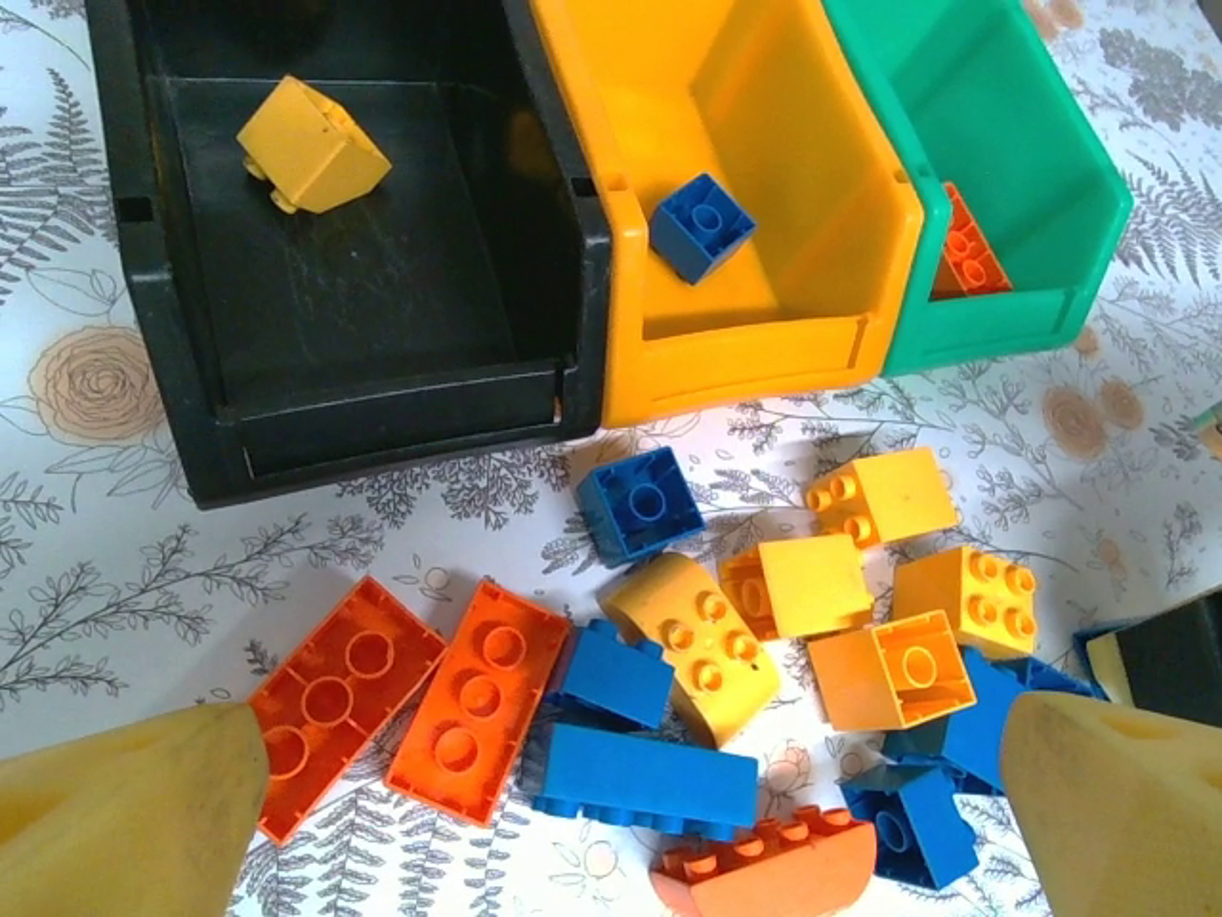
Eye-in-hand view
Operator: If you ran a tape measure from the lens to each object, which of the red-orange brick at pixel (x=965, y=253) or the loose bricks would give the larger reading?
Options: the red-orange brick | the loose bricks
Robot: the red-orange brick
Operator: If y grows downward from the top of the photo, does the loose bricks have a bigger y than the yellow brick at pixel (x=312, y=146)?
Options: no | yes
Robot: yes
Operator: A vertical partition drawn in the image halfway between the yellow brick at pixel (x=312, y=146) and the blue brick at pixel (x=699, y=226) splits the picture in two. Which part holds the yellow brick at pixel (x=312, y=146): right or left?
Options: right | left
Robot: left
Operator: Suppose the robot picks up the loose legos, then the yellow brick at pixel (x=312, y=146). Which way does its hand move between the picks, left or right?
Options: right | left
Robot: left
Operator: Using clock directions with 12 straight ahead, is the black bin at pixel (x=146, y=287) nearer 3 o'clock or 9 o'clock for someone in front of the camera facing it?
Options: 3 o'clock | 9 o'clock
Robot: 3 o'clock
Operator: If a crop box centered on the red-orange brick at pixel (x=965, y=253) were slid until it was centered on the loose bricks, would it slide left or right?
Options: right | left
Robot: left
